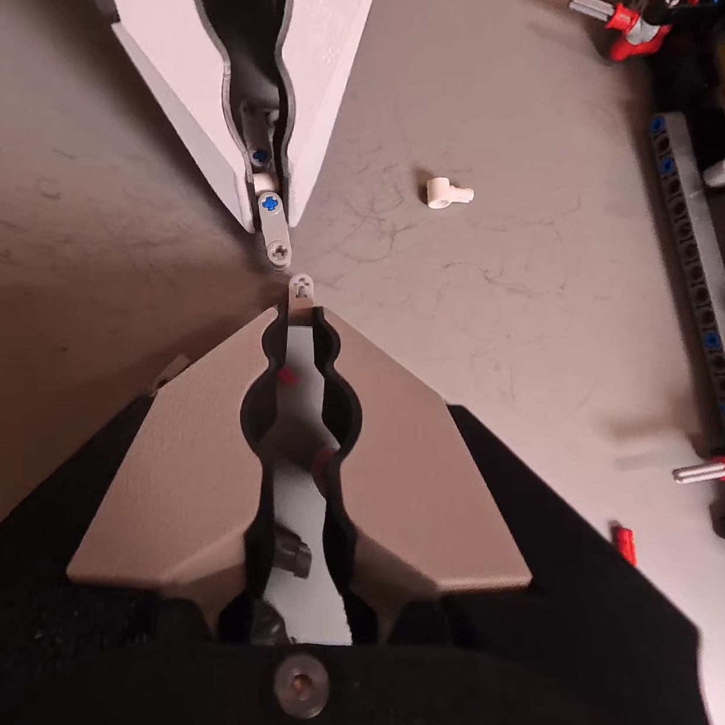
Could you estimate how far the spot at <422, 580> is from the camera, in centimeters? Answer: 6.6cm
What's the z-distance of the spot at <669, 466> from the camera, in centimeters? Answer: 18.0cm
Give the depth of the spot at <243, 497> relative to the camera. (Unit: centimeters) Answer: 7.3cm
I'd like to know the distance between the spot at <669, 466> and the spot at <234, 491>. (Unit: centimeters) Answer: 16.5cm
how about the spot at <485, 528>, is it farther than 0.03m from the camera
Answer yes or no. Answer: Yes
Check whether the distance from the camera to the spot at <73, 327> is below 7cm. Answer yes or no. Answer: No
